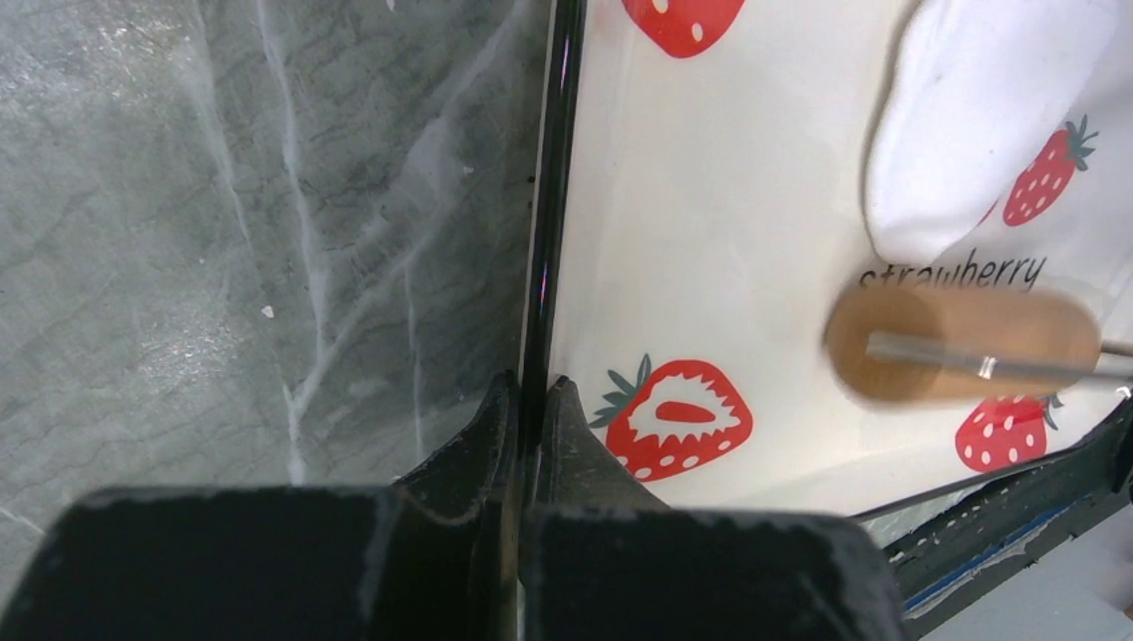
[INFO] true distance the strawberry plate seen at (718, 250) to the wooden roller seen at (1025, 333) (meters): 0.121
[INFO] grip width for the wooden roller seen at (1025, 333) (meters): 0.036
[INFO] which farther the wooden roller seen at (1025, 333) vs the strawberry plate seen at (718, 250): wooden roller
